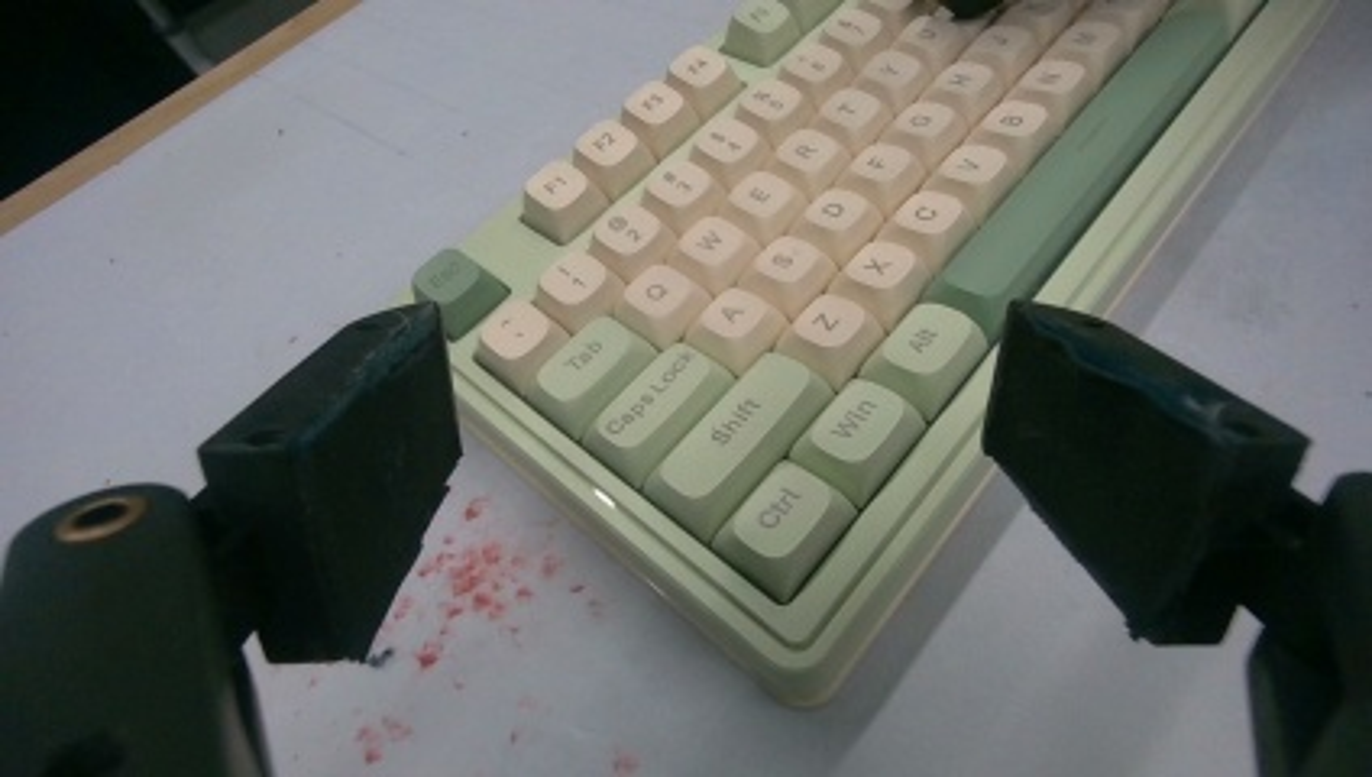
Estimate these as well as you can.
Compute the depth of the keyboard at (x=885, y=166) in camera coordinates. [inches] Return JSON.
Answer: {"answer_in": 7}
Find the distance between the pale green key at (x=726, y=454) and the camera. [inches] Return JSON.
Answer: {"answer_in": 5}
